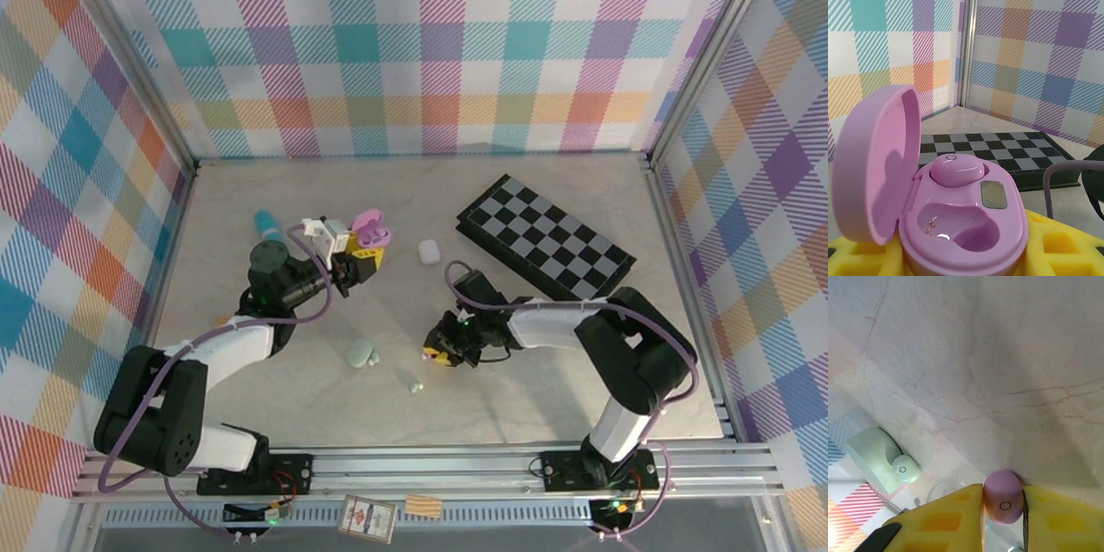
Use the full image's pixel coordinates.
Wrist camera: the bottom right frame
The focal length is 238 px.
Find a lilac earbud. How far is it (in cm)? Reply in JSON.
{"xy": [1003, 497], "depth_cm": 8.4}
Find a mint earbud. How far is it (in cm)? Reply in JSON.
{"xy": [905, 468], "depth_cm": 16.6}
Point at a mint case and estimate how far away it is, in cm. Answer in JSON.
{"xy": [873, 453], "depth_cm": 16.5}
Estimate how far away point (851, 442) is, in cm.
16.6
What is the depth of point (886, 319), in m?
0.085
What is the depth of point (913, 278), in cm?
6.4
